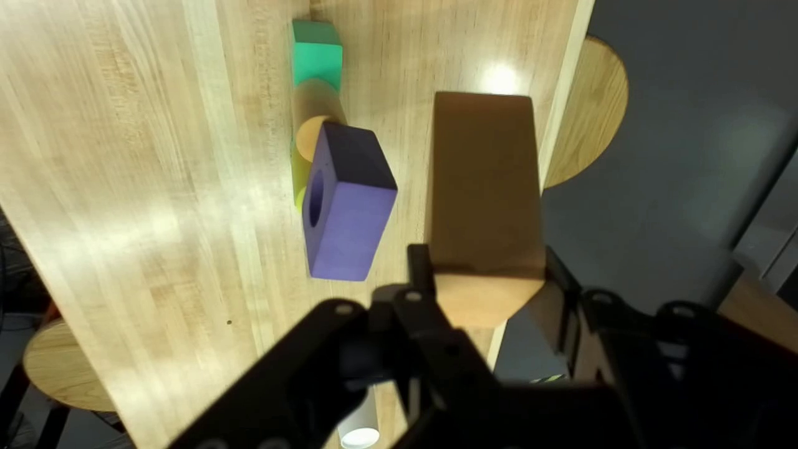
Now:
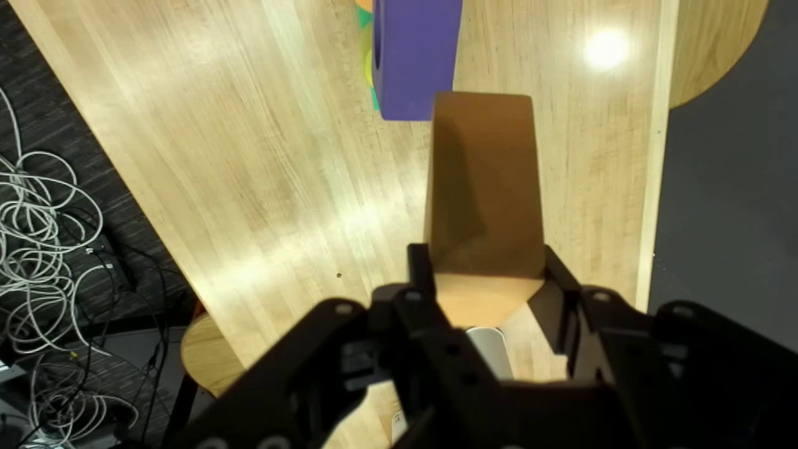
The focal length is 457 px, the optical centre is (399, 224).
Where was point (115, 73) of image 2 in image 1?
[17, 116]
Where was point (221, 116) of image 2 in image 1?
[133, 172]
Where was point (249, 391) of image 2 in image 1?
on the gripper
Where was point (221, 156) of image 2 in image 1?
[124, 207]
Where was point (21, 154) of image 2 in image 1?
out of view
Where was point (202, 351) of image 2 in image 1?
[50, 357]
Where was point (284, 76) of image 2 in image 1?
[207, 147]
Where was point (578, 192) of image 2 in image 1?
hidden
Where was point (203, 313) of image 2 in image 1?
[58, 318]
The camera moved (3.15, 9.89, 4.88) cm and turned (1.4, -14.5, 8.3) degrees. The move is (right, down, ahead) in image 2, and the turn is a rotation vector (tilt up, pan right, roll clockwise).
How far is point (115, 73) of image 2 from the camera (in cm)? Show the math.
Match in image 1: (17, 116)
Lens distortion: small
With the camera's turn undone = (17, 116) rotated by (-1.4, 14.5, -8.3) degrees = (174, 183)
Shift in y = 183 - 73 = 110 px
Pixels from centre = 183 - 224 = -41 px
Depth = (focal length × move down - pixels from centre × move ahead) / shift = (457 × 9.89 - (-41) × 4.88) / 110 = (4519.73 - (-200.08)) / 110 = 4719.81 / 110 = 42.9 cm
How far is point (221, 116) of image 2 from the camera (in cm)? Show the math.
Match in image 1: (133, 172)
Lens distortion: small
With the camera's turn undone = (133, 172) rotated by (-1.4, 14.5, -8.3) degrees = (267, 215)
Shift in y = 215 - 116 = 99 px
Pixels from centre = 215 - 224 = -9 px
Depth = (focal length × move down - pixels from centre × move ahead) / shift = (457 × 9.89 - (-9) × 4.88) / 99 = (4519.73 - (-43.92)) / 99 = 4563.65 / 99 = 46.1 cm
